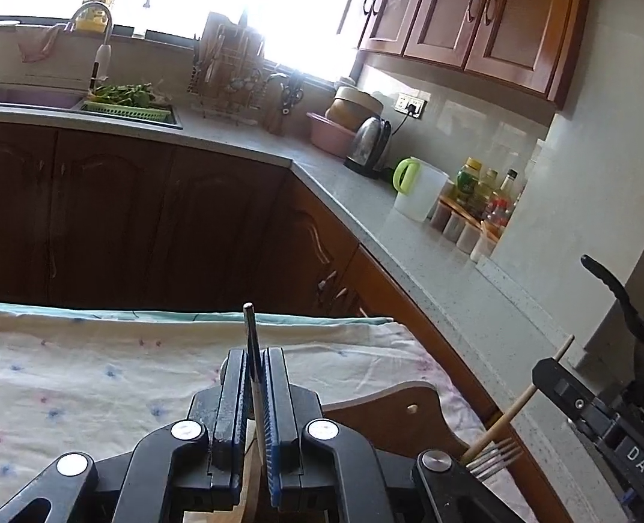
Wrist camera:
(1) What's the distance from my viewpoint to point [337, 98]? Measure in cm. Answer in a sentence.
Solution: It's roughly 144.7 centimetres from the lens.
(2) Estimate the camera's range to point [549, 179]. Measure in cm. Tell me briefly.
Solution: 73.5 centimetres from the camera.
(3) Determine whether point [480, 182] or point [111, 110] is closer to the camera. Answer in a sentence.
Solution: Point [111, 110] is nearer.
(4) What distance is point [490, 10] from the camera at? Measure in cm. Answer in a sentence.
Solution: That's 78.3 centimetres.
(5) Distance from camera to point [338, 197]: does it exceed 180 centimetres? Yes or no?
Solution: No
